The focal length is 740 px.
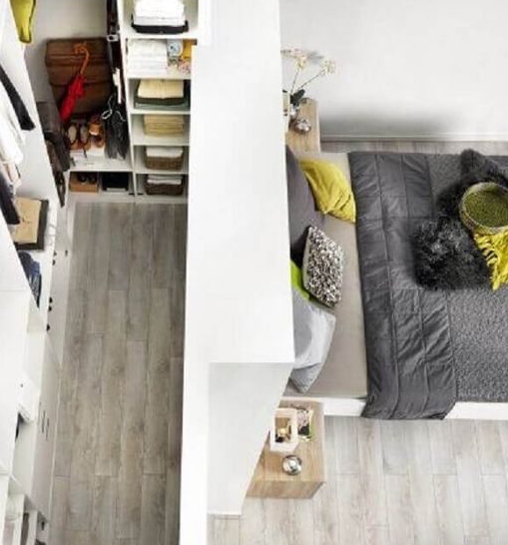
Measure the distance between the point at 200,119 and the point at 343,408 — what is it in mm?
1530

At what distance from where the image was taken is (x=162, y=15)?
283cm

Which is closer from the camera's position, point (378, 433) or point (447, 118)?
point (378, 433)

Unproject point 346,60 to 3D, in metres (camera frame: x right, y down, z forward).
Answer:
(0.47, -1.06, 3.79)

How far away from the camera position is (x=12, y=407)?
259 cm

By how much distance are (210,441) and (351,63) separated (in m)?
2.22

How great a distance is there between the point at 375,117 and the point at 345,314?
4.61 ft

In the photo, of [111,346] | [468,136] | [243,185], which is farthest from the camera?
[468,136]

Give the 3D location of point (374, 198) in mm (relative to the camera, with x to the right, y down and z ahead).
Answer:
(573, -351, 3537)

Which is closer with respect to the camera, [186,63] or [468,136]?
[186,63]

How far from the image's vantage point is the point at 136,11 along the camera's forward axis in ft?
9.30

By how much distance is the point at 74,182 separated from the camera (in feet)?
12.5

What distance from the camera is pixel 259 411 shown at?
2.20 meters

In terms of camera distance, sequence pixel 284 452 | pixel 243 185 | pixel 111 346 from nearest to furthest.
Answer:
pixel 243 185 → pixel 284 452 → pixel 111 346

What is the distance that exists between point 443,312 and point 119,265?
162cm

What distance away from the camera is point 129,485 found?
3.29 metres

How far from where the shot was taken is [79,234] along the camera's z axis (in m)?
3.87

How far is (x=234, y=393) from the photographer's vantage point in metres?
2.11

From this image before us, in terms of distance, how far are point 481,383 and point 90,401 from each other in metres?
1.77

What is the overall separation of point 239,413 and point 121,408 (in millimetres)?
1370

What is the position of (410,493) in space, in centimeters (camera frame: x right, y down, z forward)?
(72, 101, 334)

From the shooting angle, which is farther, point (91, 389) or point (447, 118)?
point (447, 118)

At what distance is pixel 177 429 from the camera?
134 inches
